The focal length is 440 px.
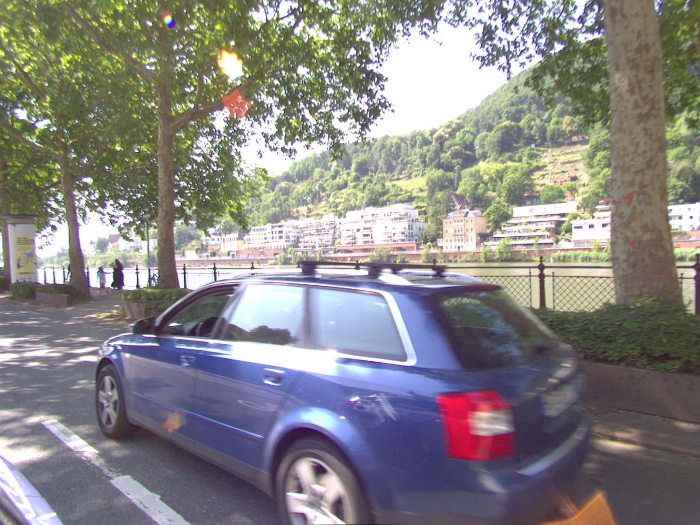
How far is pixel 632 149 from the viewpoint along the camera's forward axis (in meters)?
4.71

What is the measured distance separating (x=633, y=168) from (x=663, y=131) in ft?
1.48

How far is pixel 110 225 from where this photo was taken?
3112 cm

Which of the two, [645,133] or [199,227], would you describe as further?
[199,227]

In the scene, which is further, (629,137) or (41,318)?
(41,318)

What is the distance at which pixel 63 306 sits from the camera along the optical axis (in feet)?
53.2

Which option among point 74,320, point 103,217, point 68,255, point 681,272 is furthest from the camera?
point 103,217

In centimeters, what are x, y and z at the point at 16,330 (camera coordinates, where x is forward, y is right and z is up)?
(1062, -799, -157)

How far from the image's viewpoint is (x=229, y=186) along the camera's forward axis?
23.0 metres

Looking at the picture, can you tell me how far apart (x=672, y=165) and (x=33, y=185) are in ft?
119

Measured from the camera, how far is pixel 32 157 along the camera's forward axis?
29.0 m

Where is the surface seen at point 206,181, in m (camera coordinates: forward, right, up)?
(19.77, -6.44, 3.53)

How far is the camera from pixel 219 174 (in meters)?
19.2

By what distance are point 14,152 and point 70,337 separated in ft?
74.8

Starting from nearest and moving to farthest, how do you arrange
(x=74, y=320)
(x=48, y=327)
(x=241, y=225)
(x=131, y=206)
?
1. (x=48, y=327)
2. (x=74, y=320)
3. (x=241, y=225)
4. (x=131, y=206)

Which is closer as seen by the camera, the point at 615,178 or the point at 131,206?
the point at 615,178

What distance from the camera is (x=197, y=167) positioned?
19277 millimetres

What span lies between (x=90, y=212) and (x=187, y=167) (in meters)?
16.1

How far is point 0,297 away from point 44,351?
2014 cm

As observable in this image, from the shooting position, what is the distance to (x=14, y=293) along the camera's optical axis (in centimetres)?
2207

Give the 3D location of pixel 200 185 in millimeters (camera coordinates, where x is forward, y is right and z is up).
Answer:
(19408, -6596, 3305)

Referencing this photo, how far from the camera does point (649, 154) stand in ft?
15.2

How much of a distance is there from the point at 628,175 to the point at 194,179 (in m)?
20.6
